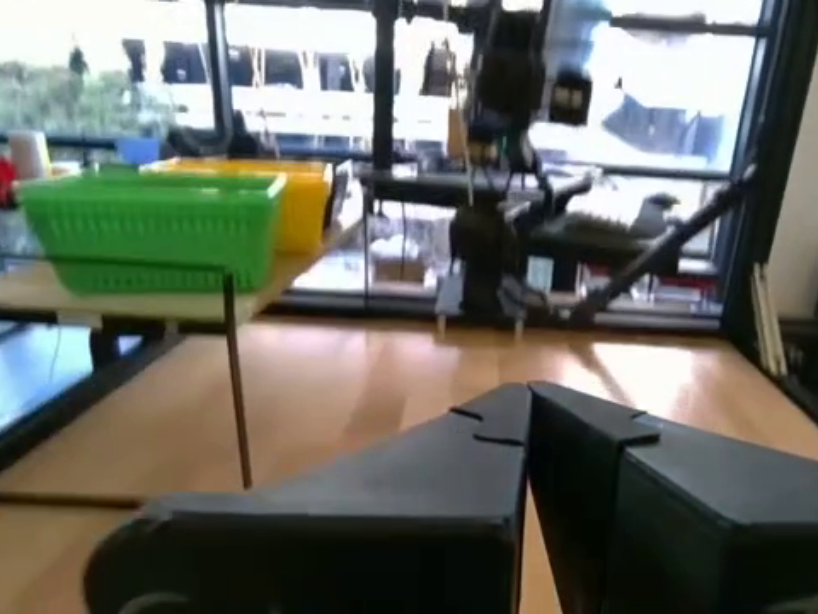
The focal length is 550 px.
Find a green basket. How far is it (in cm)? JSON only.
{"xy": [193, 220], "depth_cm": 37.8}
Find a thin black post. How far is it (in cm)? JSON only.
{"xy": [227, 278], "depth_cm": 36.1}
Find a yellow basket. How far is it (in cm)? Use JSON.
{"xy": [299, 237], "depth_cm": 52.1}
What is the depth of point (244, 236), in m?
0.389
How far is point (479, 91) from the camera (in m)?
0.602
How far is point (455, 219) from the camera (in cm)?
78.2
